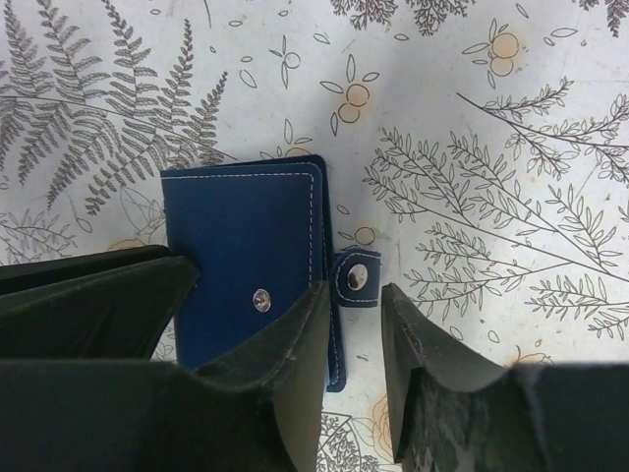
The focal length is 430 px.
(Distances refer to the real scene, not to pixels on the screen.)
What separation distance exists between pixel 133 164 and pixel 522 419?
204 mm

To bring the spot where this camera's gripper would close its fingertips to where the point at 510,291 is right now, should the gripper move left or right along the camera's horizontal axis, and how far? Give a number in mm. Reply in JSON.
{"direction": "right", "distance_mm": 67}

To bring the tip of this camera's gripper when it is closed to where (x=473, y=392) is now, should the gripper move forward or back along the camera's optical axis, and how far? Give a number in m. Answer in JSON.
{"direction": "back", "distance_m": 0.108}

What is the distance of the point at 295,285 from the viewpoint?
0.157 metres

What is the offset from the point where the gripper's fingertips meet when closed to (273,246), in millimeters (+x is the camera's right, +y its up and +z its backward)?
(-29, 16, -12)

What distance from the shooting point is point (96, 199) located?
210 millimetres

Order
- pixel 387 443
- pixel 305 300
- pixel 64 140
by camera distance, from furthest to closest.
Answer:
pixel 64 140 > pixel 387 443 > pixel 305 300

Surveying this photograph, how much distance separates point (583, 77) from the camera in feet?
0.505

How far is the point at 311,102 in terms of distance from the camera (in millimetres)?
181

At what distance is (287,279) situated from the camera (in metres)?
0.159

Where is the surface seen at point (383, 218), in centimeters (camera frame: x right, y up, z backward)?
(3.0, 0.7, -17.9)

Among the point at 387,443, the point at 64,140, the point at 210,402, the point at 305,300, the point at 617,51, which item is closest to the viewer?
the point at 210,402

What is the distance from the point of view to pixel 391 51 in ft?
0.559

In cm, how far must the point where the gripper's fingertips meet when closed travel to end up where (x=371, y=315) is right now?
4.1

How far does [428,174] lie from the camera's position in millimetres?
172

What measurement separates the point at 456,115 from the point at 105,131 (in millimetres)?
157

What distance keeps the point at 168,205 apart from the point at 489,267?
0.453ft

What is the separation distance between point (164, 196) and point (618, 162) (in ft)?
0.609

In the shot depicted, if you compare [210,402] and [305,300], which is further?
[305,300]

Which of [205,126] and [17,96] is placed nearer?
[205,126]

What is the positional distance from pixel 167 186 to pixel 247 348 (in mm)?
117

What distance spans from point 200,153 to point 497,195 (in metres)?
0.130

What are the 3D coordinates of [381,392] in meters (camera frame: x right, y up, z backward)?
(0.030, -0.070, -0.187)

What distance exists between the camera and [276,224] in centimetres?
15.9

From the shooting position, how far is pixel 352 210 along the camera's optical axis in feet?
0.596

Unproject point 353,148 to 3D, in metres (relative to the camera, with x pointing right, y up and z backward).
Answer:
(0.017, 0.037, -0.179)

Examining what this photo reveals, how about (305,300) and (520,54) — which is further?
(520,54)
